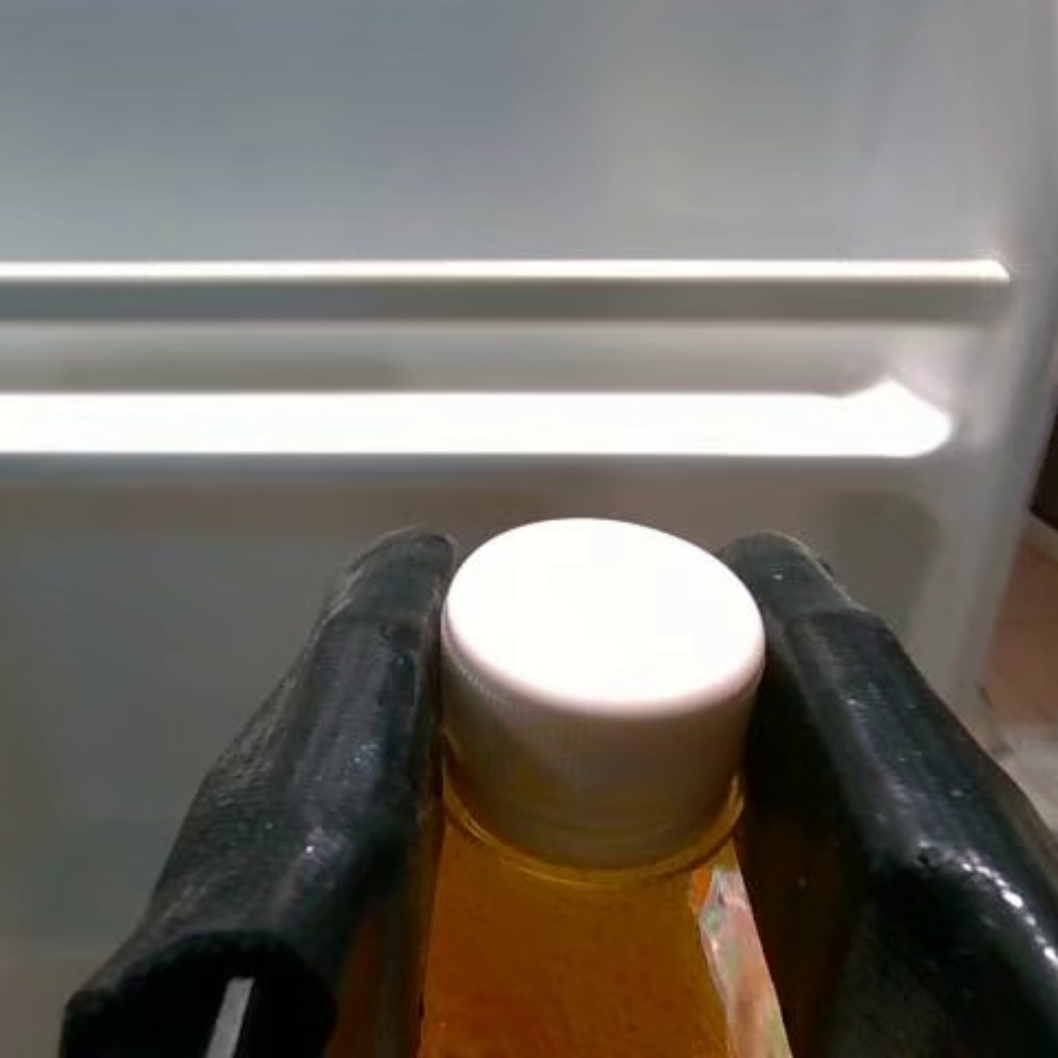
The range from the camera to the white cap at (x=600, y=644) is 7 cm.
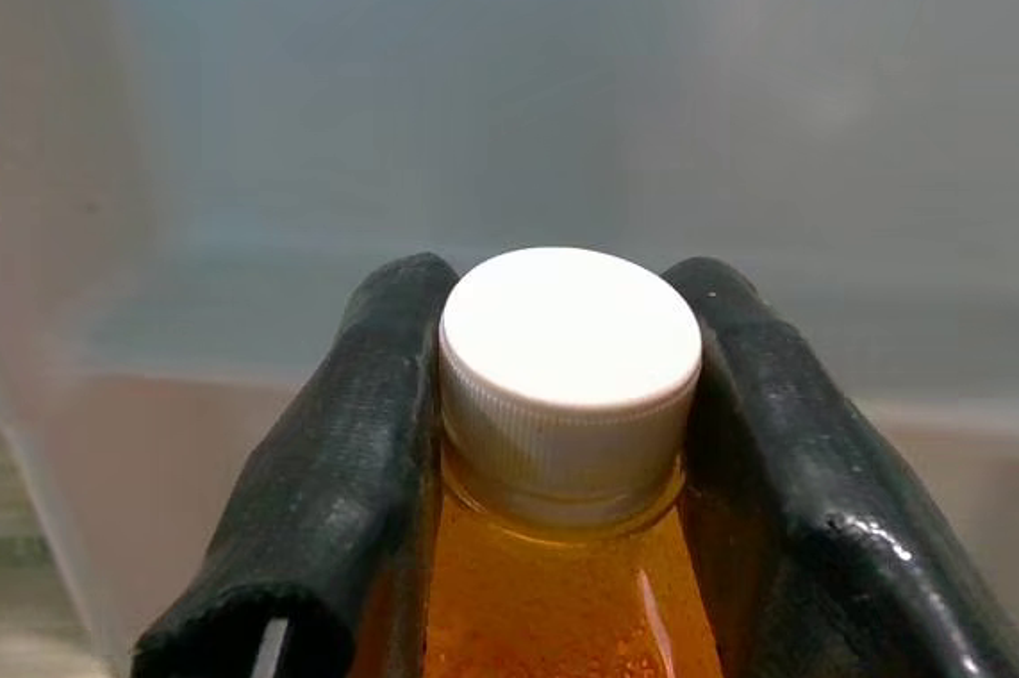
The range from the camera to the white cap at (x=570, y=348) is 7 cm.
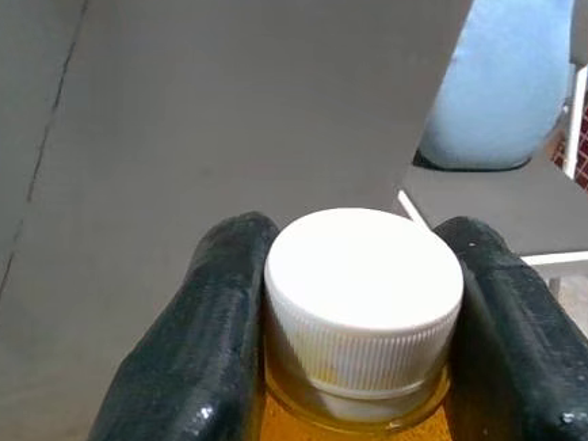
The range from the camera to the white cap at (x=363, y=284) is 7 cm.
